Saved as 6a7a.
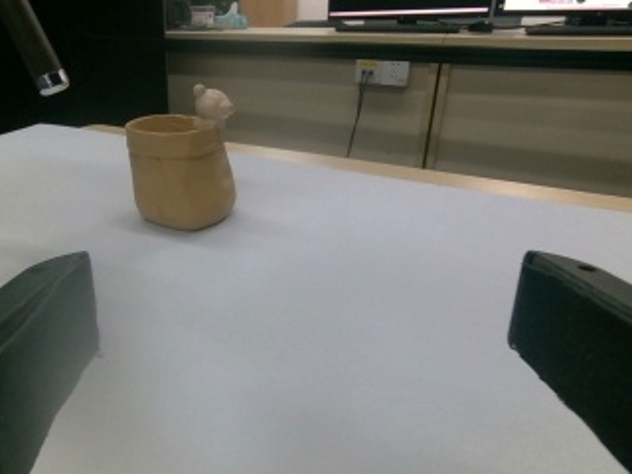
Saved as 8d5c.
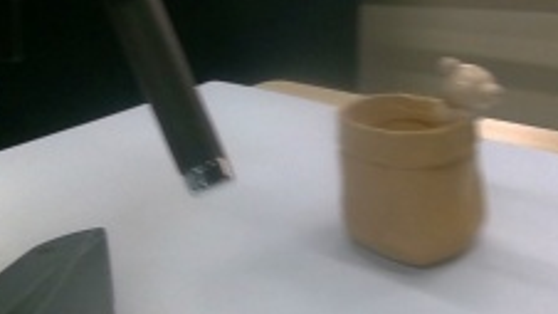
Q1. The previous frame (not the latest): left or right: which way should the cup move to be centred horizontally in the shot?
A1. Right

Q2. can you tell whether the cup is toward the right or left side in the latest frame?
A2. Right

